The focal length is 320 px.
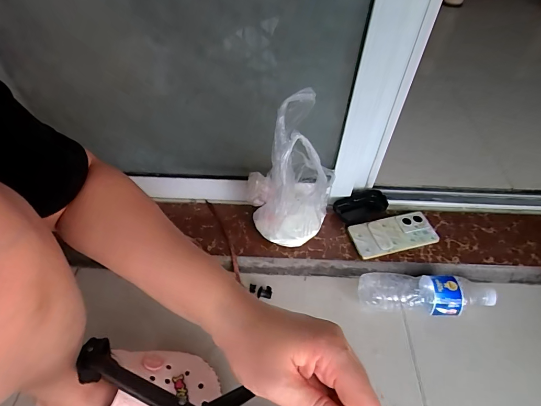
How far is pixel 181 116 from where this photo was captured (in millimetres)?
538

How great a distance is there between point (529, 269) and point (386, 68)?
46.3 centimetres

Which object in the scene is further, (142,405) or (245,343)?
(142,405)

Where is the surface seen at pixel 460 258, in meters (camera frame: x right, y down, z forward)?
(0.353, 0.103, 0.603)

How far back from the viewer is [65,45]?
0.468 meters

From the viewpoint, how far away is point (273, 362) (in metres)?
0.211

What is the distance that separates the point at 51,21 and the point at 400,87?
1.686 feet

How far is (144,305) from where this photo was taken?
1.759ft

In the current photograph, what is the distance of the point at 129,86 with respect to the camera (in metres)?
0.503

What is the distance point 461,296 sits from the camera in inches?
20.97

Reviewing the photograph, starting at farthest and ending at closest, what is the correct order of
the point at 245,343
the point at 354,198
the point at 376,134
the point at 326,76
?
the point at 354,198
the point at 376,134
the point at 326,76
the point at 245,343

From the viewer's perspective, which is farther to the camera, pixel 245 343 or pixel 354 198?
pixel 354 198

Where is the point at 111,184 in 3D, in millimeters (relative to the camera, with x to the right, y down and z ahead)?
(-155, -18, 316)

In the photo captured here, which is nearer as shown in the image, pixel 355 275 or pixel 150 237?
pixel 150 237

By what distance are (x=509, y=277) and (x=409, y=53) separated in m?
0.450

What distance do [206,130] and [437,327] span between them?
1.662 feet

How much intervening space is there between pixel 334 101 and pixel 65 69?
0.412 m

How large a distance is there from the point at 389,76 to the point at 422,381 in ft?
1.507

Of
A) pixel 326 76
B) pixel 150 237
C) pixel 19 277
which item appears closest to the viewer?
pixel 19 277

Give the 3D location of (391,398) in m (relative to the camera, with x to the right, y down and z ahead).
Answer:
(0.179, 0.289, 0.481)

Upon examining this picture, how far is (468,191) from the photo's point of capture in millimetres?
699

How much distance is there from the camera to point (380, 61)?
1.455 ft

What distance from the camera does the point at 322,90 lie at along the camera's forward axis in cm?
52.8
